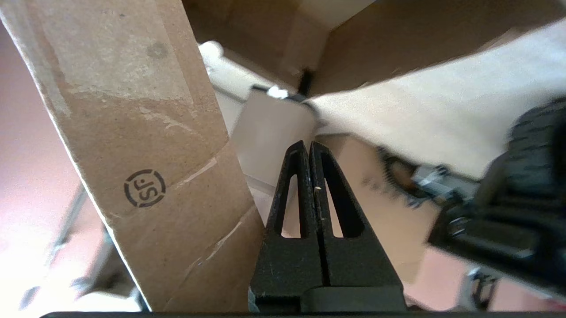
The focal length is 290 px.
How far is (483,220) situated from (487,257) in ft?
0.17

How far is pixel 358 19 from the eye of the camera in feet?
1.36

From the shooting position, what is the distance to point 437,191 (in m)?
0.92

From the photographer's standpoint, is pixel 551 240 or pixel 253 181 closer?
pixel 551 240

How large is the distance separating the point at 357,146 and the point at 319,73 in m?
0.58

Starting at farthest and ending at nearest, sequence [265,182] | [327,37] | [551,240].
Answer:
[265,182], [327,37], [551,240]

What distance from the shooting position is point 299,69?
18.75 inches

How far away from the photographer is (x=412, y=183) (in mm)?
987

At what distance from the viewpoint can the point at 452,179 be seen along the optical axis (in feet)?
2.87

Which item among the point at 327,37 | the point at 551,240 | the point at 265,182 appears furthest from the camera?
the point at 265,182

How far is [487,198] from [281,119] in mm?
581

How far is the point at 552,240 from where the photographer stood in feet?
1.01

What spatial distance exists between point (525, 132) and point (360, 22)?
0.27m

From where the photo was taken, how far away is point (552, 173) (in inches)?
13.37

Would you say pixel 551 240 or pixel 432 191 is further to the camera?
pixel 432 191

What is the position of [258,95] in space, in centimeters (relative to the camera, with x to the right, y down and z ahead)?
(-8.5, -20.7, 91.7)

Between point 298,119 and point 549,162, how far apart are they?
0.60 meters

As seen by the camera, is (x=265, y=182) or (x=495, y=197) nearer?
(x=495, y=197)

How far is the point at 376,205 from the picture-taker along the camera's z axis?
1.00 m

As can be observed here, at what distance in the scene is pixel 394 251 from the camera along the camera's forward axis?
0.97 meters

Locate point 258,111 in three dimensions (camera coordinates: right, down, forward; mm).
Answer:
(-84, -152, 902)

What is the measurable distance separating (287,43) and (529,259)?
434mm

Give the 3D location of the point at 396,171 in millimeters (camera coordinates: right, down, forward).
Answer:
(397, 40, 1012)
